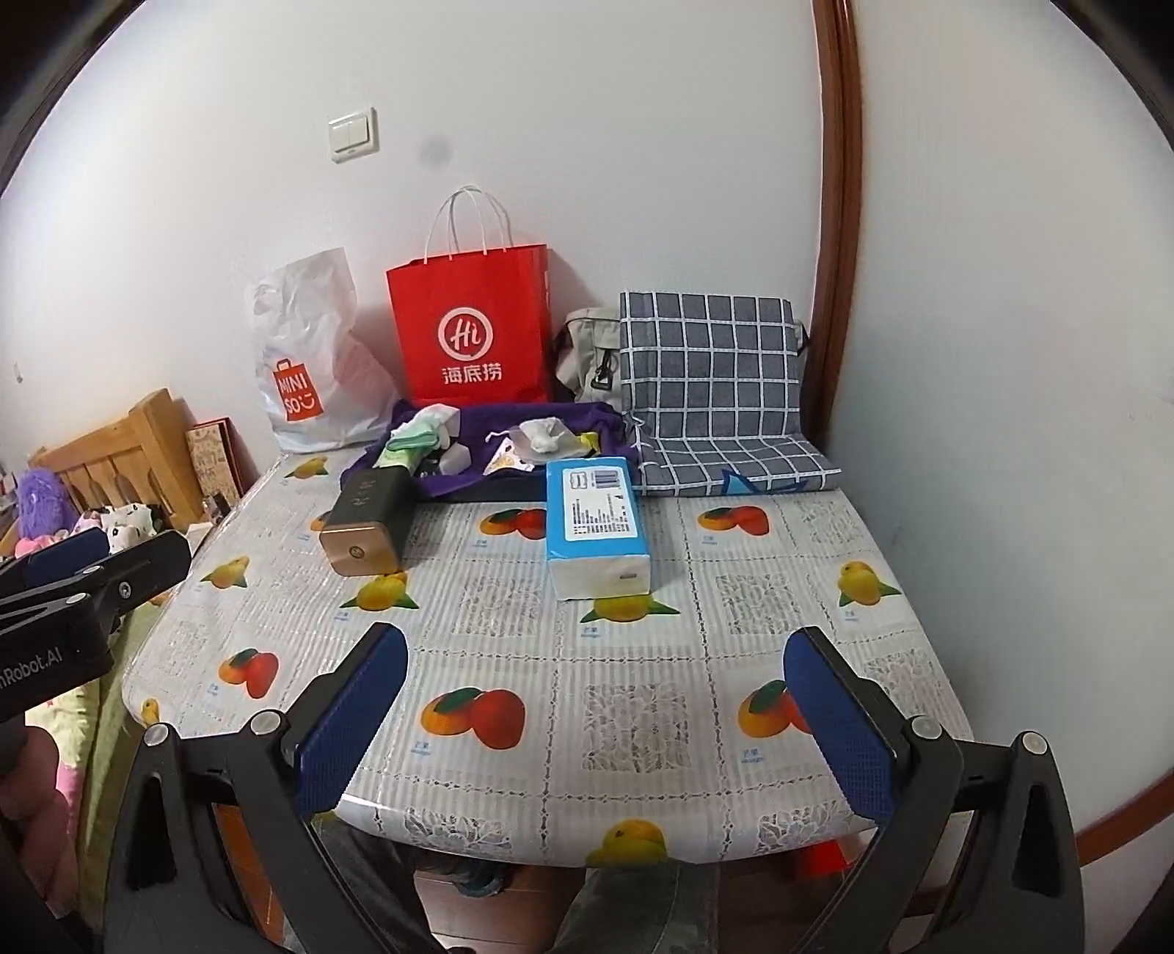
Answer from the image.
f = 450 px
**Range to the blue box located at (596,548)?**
38.7 centimeters.

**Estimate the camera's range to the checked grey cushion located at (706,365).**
60.5 centimeters.

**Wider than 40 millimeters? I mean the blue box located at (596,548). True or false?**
True.

